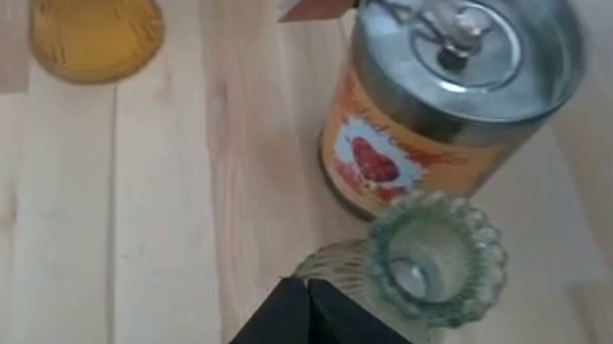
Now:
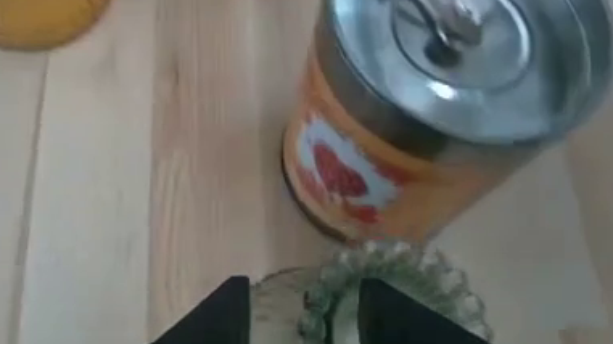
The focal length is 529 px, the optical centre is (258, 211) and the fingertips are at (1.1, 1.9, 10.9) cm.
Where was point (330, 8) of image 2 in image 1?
[363, 32]
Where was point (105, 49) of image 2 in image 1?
[162, 78]
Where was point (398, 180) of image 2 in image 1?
[424, 163]
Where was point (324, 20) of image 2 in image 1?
[358, 41]
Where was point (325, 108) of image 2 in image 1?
[362, 110]
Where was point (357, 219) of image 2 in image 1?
[390, 200]
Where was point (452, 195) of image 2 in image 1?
[469, 172]
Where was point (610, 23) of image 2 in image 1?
[581, 29]
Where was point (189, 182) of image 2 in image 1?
[243, 181]
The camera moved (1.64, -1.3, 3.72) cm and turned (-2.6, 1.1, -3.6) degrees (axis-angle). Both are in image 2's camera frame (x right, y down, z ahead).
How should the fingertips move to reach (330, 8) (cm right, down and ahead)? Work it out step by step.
In image 1: (363, 32)
Lens distortion: small
Corrected for the turn = (363, 32) rotated by (2.6, -1.1, 3.6) degrees = (366, 12)
Shift in x = 366 − 330 = 36 px
Pixels from centre = 366 − 258 = 108 px
Depth = (focal length × move right − pixels from centre × move ahead) / shift = (529 × 1.64 − 108 × 3.72) / 36 = (867.56 − 401.76) / 36 = 465.8 / 36 = 12.9 cm
Right of the camera = (x − centre x) × depth / focal length = (330 − 258) × 12.9 / 529 = 1.8 cm
Down from the camera = (y − centre y) × depth / focal length = (8 − 211) × 12.9 / 529 = -5.0 cm
From the fingertips = (right, down, depth) − fingertips = (1.8, -5.0, 12.9) − (1.1, 1.9, 10.9) = (0.7, -6.9, 2.0) cm
Between the fingers? no
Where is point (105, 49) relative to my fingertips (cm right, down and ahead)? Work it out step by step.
In image 1: (162, 78)
Lens distortion: small
Corrected for the turn = (162, 78) rotated by (2.6, -1.1, 3.6) degrees = (160, 45)
Shift in x = 160 − 105 = 55 px
Pixels from centre = 160 − 258 = -98 px
Depth = (focal length × move right − pixels from centre × move ahead) / shift = (529 × 1.64 − (-98) × 3.72) / 55 = (867.56 − (-364.56)) / 55 = 1232.12 / 55 = 22.4 cm
Right of the camera = (x − centre x) × depth / focal length = (105 − 258) × 22.4 / 529 = -6.5 cm
Down from the camera = (y − centre y) × depth / focal length = (49 − 211) × 22.4 / 529 = -6.9 cm
From the fingertips = (right, down, depth) − fingertips = (-6.5, -6.9, 22.4) − (1.1, 1.9, 10.9) = (-7.6, -8.8, 11.5) cm
Between the fingers? no
